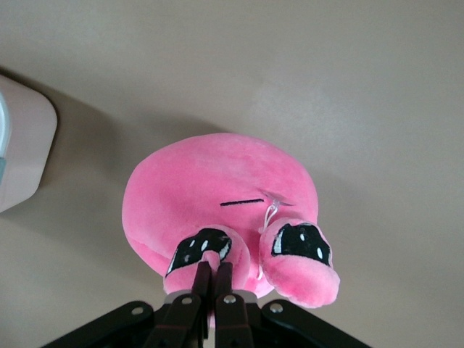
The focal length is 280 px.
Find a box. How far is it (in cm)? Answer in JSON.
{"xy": [22, 145], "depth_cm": 37.6}
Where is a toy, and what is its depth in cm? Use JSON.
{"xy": [218, 188], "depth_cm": 22.4}
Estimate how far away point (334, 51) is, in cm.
42.3
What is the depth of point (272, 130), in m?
0.453
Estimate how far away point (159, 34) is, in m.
0.430
